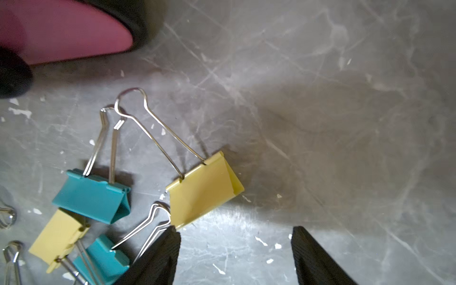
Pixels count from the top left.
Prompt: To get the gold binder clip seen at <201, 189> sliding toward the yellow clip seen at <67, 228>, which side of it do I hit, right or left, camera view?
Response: right

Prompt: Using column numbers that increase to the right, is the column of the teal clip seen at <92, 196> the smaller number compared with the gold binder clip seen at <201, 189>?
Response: yes

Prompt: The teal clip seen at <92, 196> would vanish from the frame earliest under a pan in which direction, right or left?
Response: right

